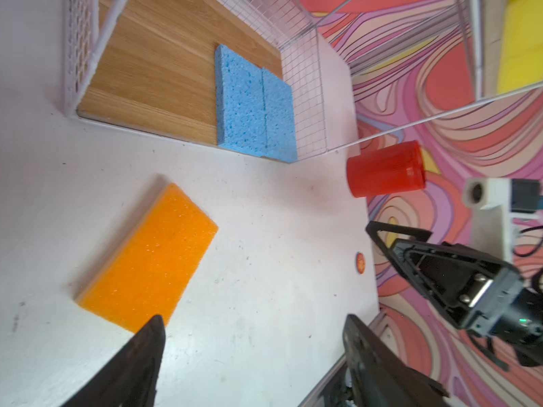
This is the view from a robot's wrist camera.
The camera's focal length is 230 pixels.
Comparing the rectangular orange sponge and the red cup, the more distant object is the red cup.
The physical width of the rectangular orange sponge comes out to 0.069 metres.
